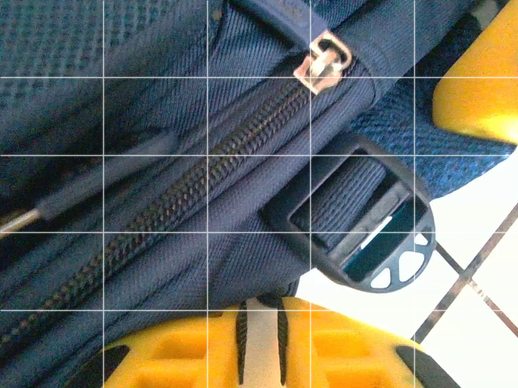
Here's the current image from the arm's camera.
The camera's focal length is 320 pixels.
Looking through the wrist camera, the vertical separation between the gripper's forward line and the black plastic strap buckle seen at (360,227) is 3.3 cm up.
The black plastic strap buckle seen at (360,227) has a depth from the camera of 7.4 cm.
